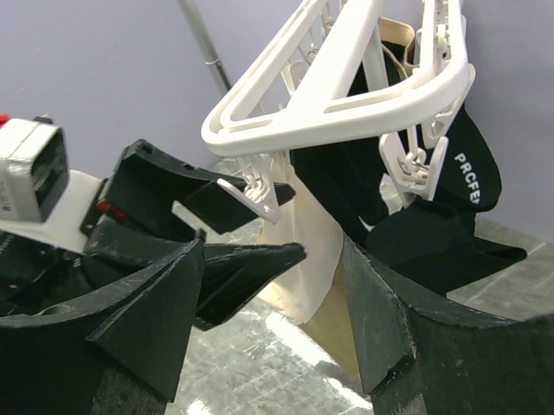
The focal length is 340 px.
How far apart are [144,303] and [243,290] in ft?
0.461

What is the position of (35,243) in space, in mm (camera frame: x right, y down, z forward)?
(-165, 25, 224)

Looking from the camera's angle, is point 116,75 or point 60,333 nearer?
point 60,333

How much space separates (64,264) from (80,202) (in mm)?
59

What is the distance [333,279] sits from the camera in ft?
1.185

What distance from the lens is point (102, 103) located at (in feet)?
2.492

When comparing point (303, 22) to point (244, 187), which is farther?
point (303, 22)

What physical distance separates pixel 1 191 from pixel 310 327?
0.368 m

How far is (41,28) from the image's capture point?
25.40 inches

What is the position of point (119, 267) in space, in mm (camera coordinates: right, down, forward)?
(-87, 33, 180)

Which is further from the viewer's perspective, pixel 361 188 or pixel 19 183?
pixel 361 188

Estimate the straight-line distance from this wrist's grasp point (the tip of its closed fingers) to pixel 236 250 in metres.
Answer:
0.063

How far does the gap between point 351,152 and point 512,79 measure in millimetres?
271

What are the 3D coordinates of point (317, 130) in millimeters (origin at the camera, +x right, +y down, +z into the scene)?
(15, -32, 147)

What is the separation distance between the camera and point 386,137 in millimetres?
155

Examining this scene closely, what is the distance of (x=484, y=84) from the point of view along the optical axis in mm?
474

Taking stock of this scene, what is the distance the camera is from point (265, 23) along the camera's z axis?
0.685 metres

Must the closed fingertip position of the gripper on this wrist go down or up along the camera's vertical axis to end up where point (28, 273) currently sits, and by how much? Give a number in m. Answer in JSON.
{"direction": "down", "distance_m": 0.026}

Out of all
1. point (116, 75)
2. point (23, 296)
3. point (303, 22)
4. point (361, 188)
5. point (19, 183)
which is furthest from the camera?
point (116, 75)

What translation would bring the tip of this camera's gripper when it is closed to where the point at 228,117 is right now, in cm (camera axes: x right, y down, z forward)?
(-2.5, -6.7, 3.8)

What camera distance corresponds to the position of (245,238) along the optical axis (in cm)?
77.3

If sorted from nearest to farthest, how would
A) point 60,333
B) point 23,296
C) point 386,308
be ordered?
1. point 60,333
2. point 386,308
3. point 23,296

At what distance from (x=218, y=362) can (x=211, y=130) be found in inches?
20.62

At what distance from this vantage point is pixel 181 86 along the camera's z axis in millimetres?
866

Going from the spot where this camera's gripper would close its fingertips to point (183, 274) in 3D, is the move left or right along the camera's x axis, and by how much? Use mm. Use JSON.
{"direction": "left", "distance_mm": 30}

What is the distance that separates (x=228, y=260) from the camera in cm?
20.5

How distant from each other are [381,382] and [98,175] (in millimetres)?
869
